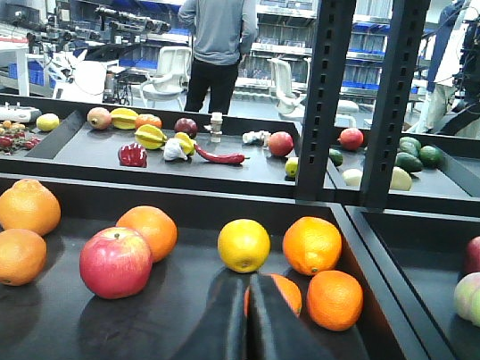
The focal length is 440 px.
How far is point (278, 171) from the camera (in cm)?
124.6
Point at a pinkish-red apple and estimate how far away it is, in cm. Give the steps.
Pixel: (115, 263)
Endpoints: (115, 227), (115, 297)
Apparent size = 297 − 227 = 70 px
Physical size ≈ 9.5 cm
Distance from the camera = focal length × physical size / apparent size = 440 × 9.5 / 70 = 59.7 cm
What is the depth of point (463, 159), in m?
1.569
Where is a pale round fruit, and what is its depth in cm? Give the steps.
Pixel: (244, 241)
Endpoints: (244, 219), (244, 272)
Apparent size = 272 − 219 = 53 px
Physical size ≈ 8.3 cm
Distance from the camera = focal length × physical size / apparent size = 440 × 8.3 / 53 = 68.9 cm
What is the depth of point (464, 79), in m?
2.409
